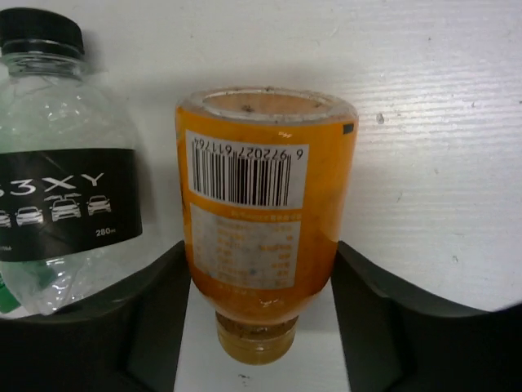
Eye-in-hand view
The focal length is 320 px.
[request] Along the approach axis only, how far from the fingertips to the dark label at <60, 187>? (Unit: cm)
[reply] 0.6 cm
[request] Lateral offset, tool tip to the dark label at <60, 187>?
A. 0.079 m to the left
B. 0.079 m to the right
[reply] A. 0.079 m to the left
